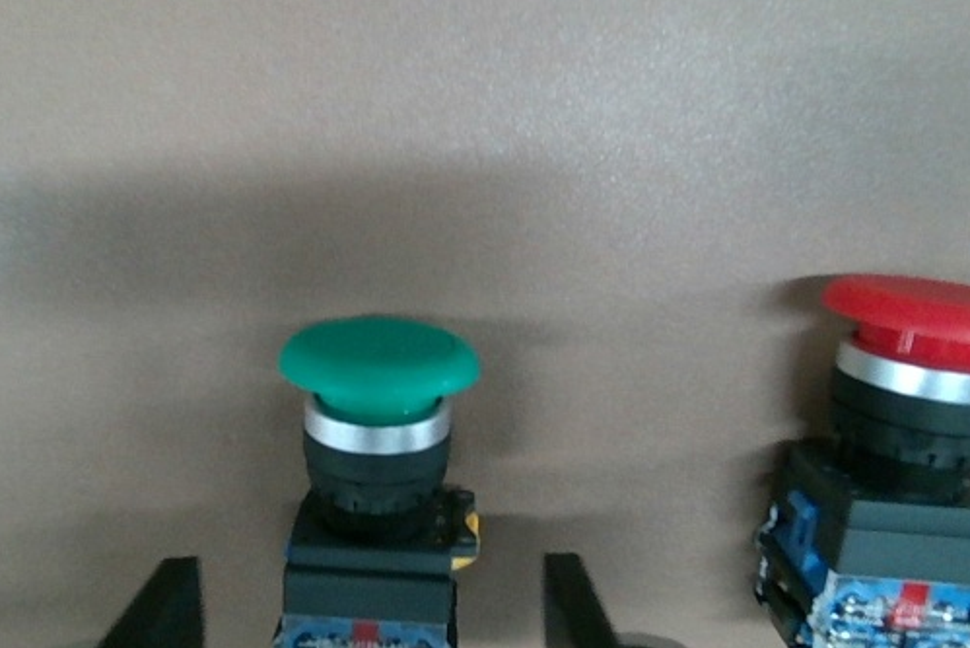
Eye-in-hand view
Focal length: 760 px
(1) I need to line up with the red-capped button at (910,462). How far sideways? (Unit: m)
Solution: Close to 0.101 m right.
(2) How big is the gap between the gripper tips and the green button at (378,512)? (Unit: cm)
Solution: Roughly 2.8 cm.
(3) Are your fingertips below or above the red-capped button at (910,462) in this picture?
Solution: The fingertips appear below the red-capped button at (910,462) in the picture.
